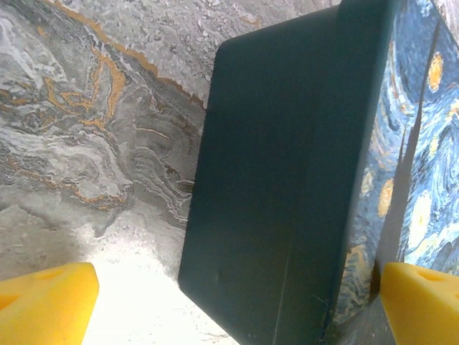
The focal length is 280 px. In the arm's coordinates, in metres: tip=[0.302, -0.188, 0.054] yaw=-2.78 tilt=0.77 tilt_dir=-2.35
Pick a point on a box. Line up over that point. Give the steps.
Box: at (287, 180)
Where the gripper would land: (236, 279)
Offset right in the picture ~ 0.011 m
Offset up in the picture ~ 0.033 m
Picture right, in the arm's axes = (cos(yaw), sin(yaw)) = (cos(-2.78), sin(-2.78)) = (-0.935, -0.354)
Picture up, in the arm's axes = (-sin(yaw), cos(yaw)) = (0.354, -0.935)
Move = offset right * picture right + offset up * picture up = 0.011 * (-0.935, -0.354) + 0.033 * (0.354, -0.935) = (0.001, -0.035) m
New position = tip + move = (0.302, -0.188) + (0.001, -0.035) = (0.303, -0.223) m
Length of the move = sqrt(0.001**2 + (-0.035)**2) = 0.035 m
Lined up already (within 0.02 m)? 0.035 >= 0.02, so no
